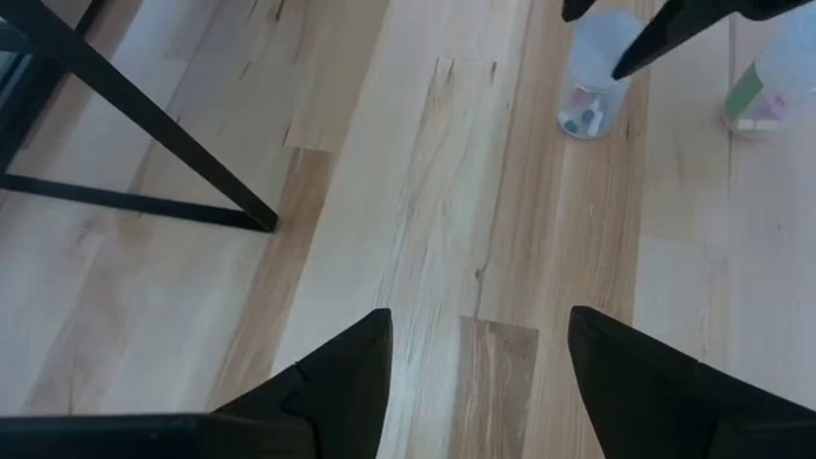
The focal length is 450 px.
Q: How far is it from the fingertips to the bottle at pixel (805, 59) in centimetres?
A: Around 20.5cm
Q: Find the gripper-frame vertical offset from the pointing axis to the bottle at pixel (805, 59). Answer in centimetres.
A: Up: 6.9cm
